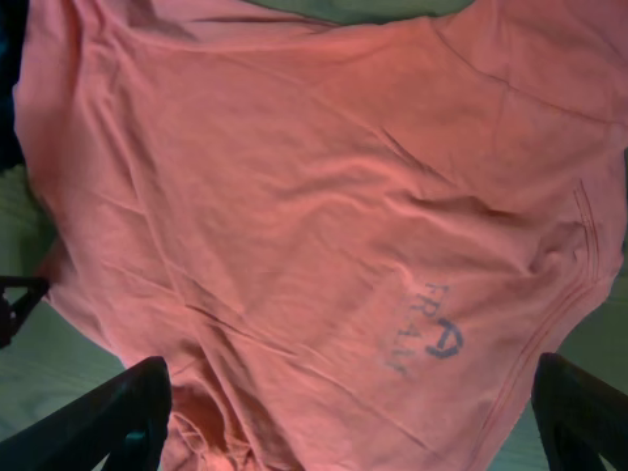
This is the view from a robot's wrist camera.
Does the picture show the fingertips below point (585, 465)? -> No.
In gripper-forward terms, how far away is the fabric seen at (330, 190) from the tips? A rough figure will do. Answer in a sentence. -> To be level with the fabric seen at (330, 190), the gripper must still advance 31 cm.
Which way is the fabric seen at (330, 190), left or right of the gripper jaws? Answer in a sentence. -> The fabric seen at (330, 190) lies to the gripper's left.
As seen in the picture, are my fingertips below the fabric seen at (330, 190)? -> Yes.
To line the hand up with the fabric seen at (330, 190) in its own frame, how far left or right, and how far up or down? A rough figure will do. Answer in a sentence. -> In gripper coordinates, pointing the fingers straight at the fabric seen at (330, 190) calls for a shift of 2 cm left and 6 cm down.
